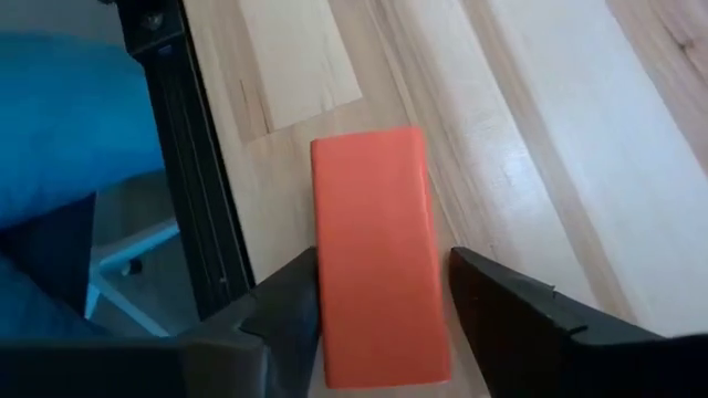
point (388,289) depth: 0.088 m
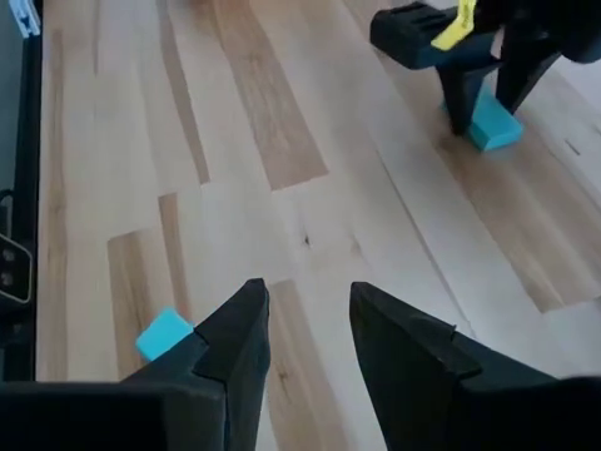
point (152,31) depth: 0.435 m
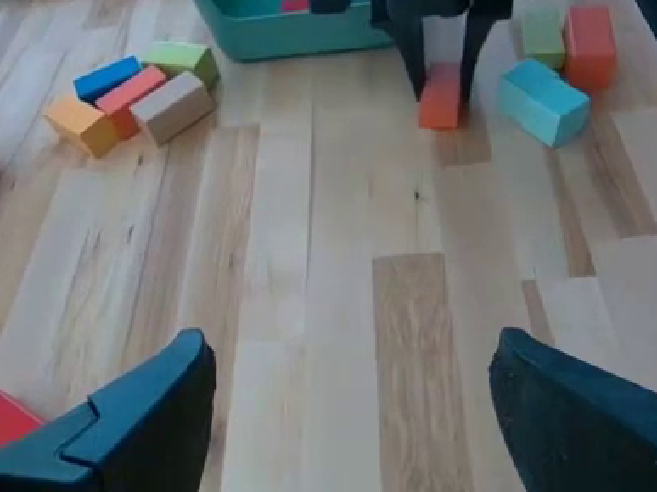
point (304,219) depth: 0.400 m
